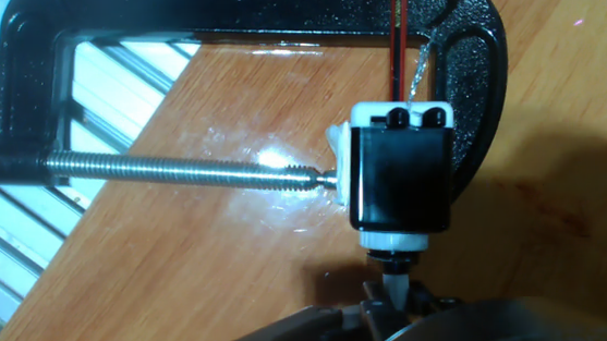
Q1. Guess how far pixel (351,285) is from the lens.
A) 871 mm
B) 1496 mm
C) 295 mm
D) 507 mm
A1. C)

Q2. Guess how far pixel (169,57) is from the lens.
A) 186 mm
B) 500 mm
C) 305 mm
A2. C)

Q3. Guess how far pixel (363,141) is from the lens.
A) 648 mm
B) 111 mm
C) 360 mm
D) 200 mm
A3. D)

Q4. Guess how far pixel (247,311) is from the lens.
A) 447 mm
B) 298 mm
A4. B)

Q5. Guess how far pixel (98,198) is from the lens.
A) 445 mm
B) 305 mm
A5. B)

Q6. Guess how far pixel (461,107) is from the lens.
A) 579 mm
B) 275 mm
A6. B)

